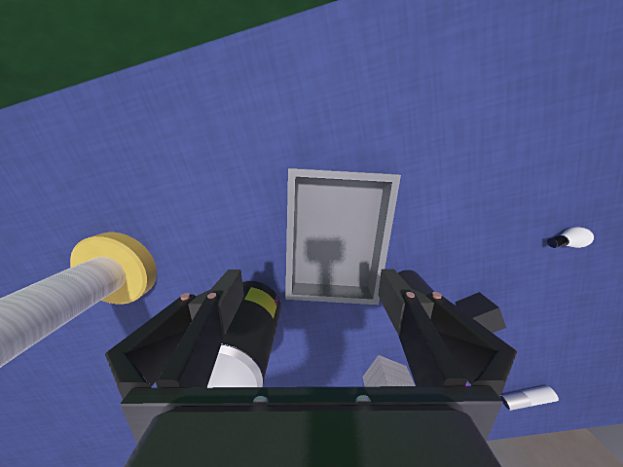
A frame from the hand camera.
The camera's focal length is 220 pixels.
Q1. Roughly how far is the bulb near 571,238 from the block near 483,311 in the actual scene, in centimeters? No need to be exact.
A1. about 12 centimeters

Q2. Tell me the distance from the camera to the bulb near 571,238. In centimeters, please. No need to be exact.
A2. about 23 centimeters

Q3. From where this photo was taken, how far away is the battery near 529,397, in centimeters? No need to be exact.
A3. about 31 centimeters

